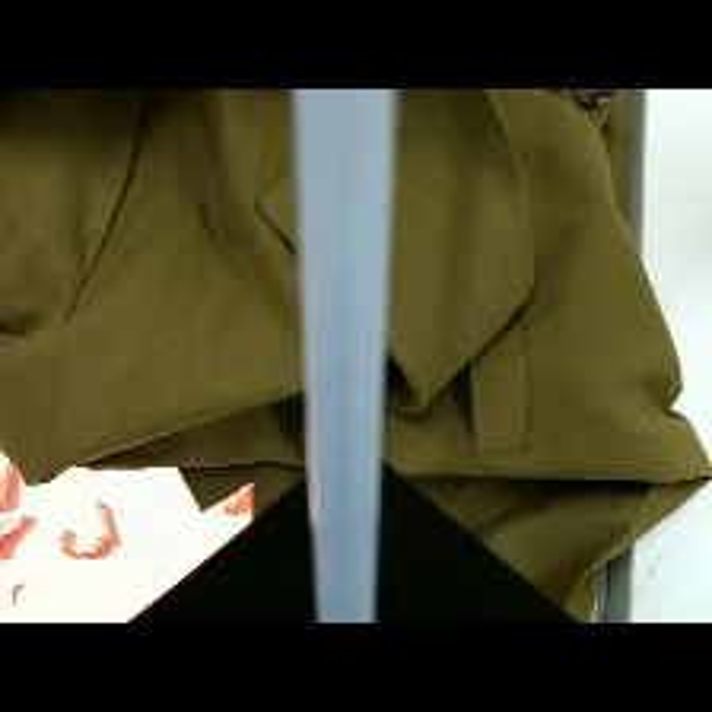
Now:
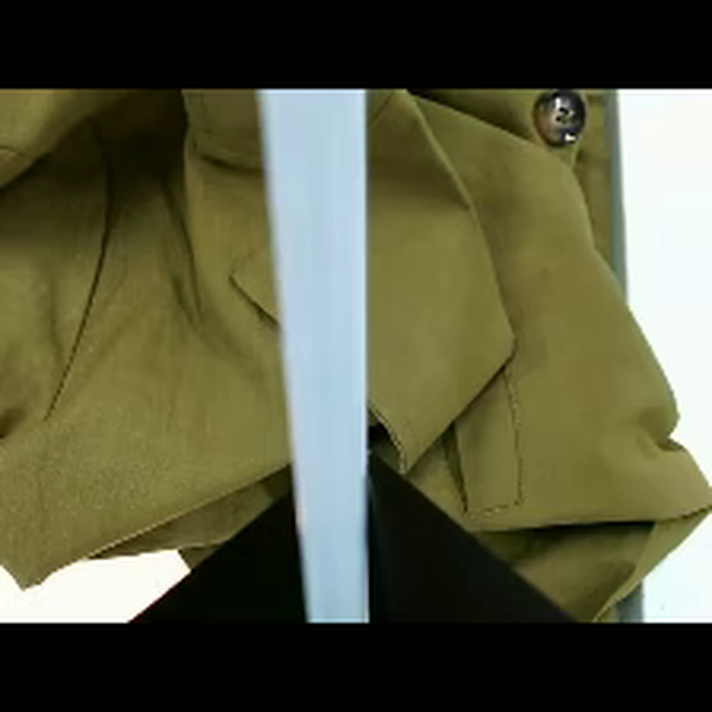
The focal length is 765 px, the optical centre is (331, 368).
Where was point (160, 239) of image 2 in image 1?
[191, 162]
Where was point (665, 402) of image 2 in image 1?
[671, 368]
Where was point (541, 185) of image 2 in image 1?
[570, 141]
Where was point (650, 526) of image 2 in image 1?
[647, 488]
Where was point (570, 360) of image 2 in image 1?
[585, 313]
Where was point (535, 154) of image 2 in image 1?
[566, 111]
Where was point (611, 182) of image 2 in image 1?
[633, 155]
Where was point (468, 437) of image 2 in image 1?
[481, 378]
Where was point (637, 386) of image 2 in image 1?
[647, 347]
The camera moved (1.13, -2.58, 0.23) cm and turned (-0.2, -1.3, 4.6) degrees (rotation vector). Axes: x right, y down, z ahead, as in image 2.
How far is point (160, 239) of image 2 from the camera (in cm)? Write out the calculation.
In image 1: (191, 162)
Lens distortion: small
With the camera's turn undone = (191, 162) rotated by (0.2, 1.3, -4.6) degrees = (193, 171)
Shift in y = 171 - 239 = -68 px
Pixels from centre = 171 - 368 = -197 px
Depth = (focal length * move down - pixels from centre * move ahead) / shift = (765 * (-2.58) - (-197) * 0.23) / (-68) = (-1973.7 - (-45.31)) / (-68) = -1928.39 / (-68) = 28.4 cm
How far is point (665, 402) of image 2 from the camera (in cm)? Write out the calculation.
In image 1: (671, 368)
Lens distortion: small
With the camera's turn undone = (671, 368) rotated by (0.2, 1.3, -4.6) degrees = (691, 337)
Shift in y = 337 - 402 = -65 px
Pixels from centre = 337 - 368 = -31 px
Depth = (focal length * move down - pixels from centre * move ahead) / shift = (765 * (-2.58) - (-31) * 0.23) / (-65) = (-1973.7 - (-7.13)) / (-65) = -1966.57 / (-65) = 30.3 cm
